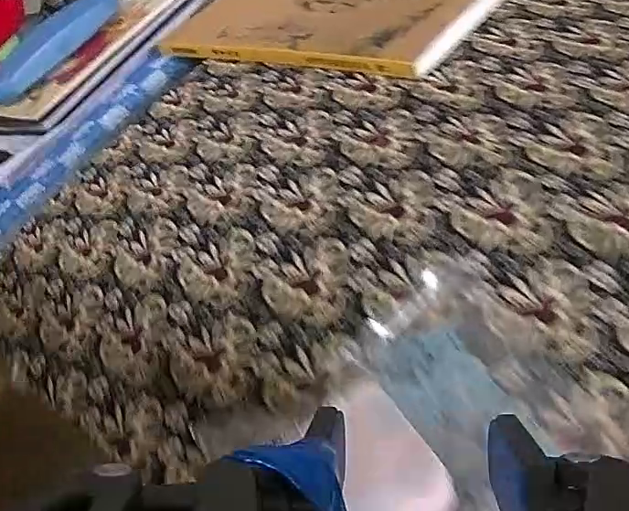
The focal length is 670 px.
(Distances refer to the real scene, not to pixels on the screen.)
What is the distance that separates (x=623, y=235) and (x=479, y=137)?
0.094 meters

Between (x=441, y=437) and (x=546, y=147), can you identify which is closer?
(x=441, y=437)

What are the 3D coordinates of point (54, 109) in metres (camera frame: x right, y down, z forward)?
(-0.223, -0.122, 0.541)

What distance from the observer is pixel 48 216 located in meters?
0.412

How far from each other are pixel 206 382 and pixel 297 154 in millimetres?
137

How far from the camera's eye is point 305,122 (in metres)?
0.371

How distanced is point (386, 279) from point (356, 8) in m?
0.230

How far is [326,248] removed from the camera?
0.958ft

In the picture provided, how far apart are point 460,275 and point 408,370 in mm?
45

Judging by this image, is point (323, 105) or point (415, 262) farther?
point (323, 105)

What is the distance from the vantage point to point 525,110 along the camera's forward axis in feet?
1.012

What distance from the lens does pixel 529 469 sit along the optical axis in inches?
3.81

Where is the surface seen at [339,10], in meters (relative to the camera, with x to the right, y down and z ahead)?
(0.013, -0.160, 0.428)

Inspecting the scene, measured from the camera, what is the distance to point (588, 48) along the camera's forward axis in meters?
0.326

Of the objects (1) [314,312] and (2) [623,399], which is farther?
(1) [314,312]

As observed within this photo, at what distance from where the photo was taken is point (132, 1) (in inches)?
24.89

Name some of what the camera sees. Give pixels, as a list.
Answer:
- clear packet [407, 442]

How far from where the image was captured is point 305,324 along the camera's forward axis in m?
0.266
